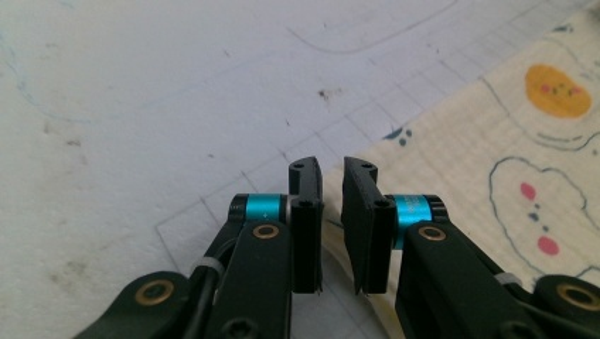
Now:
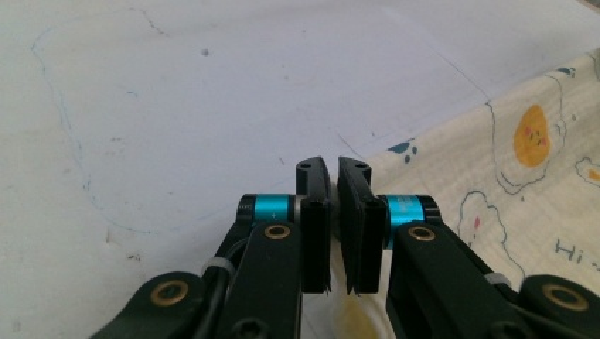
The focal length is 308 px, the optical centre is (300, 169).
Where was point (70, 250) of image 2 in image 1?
[7, 142]
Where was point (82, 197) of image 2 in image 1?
[18, 96]
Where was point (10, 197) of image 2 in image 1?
out of view
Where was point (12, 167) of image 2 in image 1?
out of view
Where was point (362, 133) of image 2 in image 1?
[316, 24]
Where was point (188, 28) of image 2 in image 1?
out of view
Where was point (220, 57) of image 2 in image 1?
out of view
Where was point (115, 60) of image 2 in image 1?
out of view
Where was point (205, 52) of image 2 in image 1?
out of view
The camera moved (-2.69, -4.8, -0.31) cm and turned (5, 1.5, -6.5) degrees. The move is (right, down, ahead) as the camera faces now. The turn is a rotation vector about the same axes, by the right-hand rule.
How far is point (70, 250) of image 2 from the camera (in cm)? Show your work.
Match in image 1: (7, 142)
Lens distortion: small
With the camera's turn undone = (7, 142) rotated by (-5, -1.5, 6.5) degrees = (-3, 135)
Disparity in y = 135 − 250 = -115 px
Pixels from centre = 135 − 169 = -34 px
Depth = (focal length × move down − pixels from centre × move ahead) ÷ disparity = (308 × (-4.8) − (-34) × (-0.31)) ÷ (-115) = (-1478.4 − 10.54) ÷ (-115) = -1488.94 ÷ (-115) = 12.9 cm
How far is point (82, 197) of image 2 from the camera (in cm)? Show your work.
Match in image 1: (18, 96)
Lens distortion: small
With the camera's turn undone = (18, 96) rotated by (-5, -1.5, 6.5) degrees = (18, 91)
Disparity in y = 91 − 197 = -106 px
Pixels from centre = 91 − 169 = -78 px
Depth = (focal length × move down − pixels from centre × move ahead) ÷ disparity = (308 × (-4.8) − (-78) × (-0.31)) ÷ (-106) = (-1478.4 − 24.18) ÷ (-106) = -1502.58 ÷ (-106) = 14.2 cm
